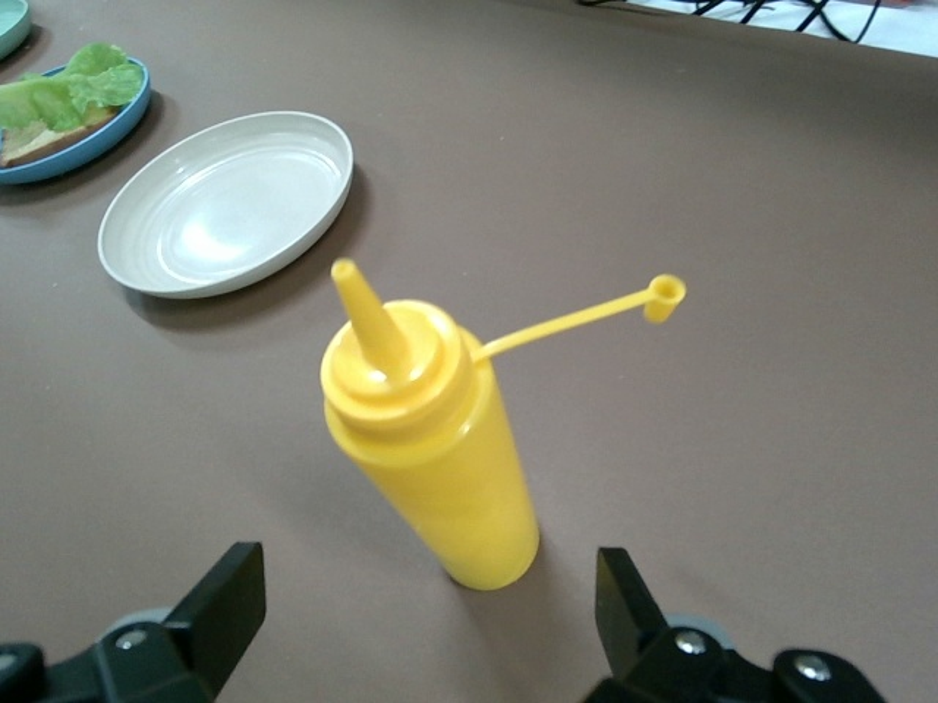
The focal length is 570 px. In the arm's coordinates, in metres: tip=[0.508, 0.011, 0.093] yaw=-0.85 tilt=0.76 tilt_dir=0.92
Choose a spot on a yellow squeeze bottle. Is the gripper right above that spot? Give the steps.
Yellow squeeze bottle: pixel (415, 410)
Going straight down, the gripper lands at: (490, 625)
Offset right in the picture ≈ 0.007 m (as if seen from straight overhead; perspective puts the point's pixel left of the landing spot)
Offset up in the picture ≈ 0.020 m
Picture right, in the arm's axes = (cos(yaw), sin(yaw)) = (cos(-0.85), sin(-0.85)) = (0.660, -0.751)
Picture up, in the arm's axes = (-sin(yaw), cos(yaw)) = (0.751, 0.660)
Move = offset right × picture right + offset up × picture up = 0.007 × (0.660, -0.751) + 0.020 × (0.751, 0.660) = (0.020, 0.008) m
Target = tip + move = (0.508, 0.011) + (0.020, 0.008) = (0.528, 0.019) m
Length of the move = √(0.020² + 0.008²) = 0.022 m
Lined up (within 0.02 m)? 0.022 ≥ 0.02, so no
